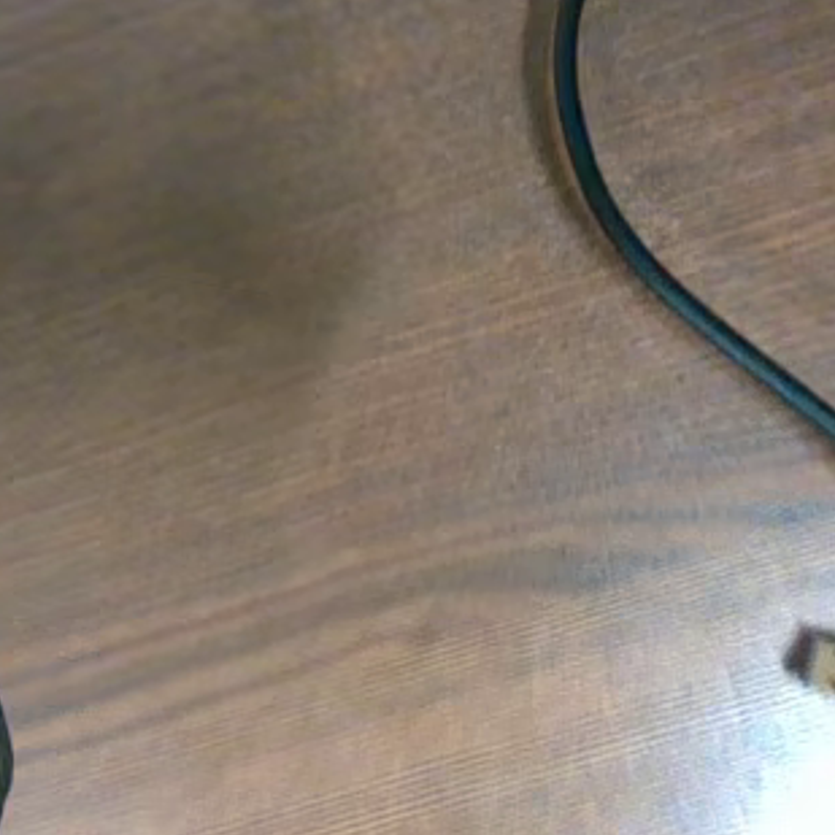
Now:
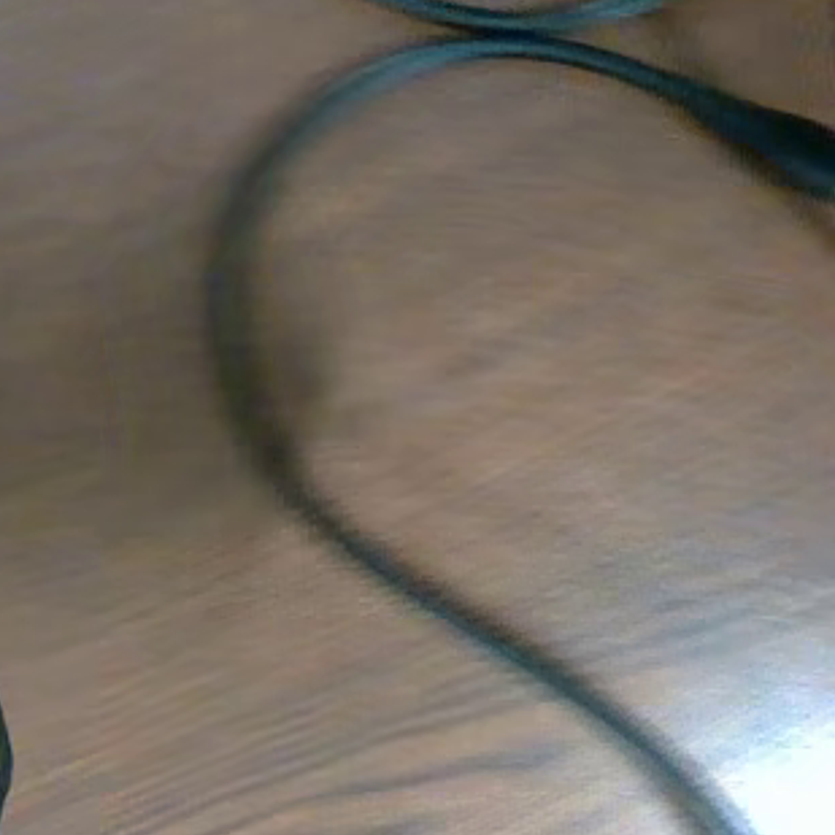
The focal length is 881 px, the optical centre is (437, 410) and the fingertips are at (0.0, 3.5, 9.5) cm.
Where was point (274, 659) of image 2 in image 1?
[564, 388]
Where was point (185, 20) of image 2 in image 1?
out of view
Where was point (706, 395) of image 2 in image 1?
out of view
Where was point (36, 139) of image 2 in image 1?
out of view
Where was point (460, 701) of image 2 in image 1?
[734, 451]
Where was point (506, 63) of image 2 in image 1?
out of view
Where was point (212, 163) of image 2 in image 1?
out of view
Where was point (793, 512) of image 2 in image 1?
out of view
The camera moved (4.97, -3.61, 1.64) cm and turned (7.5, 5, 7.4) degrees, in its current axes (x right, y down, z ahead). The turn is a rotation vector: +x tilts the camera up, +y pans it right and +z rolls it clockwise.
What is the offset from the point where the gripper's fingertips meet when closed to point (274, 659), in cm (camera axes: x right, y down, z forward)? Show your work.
Match in image 1: (564, 388)
Lens distortion: small
Corrected for the turn = (564, 388) rotated by (-7.5, -5, -7.4) degrees = (490, 492)
Shift in x = 490 - 274 = 216 px
Pixels from centre = 490 - 437 = 53 px
Depth = (focal length * move right - pixels from centre * move ahead) / shift = (881 * 4.97 - 53 * 1.64) / 216 = (4378.57 - 86.92) / 216 = 4291.65 / 216 = 19.9 cm
Right of the camera = (x - centre x) * depth / focal length = (274 - 437) * 19.9 / 881 = -3.7 cm
Down from the camera = (y - centre y) * depth / focal length = (659 - 410) * 19.9 / 881 = 5.6 cm
Offset = (right, down, depth) - fingertips = (-3.7, 5.6, 19.9) - (0.0, 3.5, 9.5) = (-3.7, 2.1, 10.4) cm
Between the fingers? no
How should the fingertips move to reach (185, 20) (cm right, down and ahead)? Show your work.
Match in image 1: out of view, so can't triangulate
Depth by eye: about 21.8 cm
Right of the camera: about -6.3 cm
Down from the camera: about -9.8 cm
Offset = (right, down, depth) - fingertips = (-6.3, -9.8, 21.8) - (0.0, 3.5, 9.5) = (-6.3, -13.3, 12.3) cm
Between the fingers? no
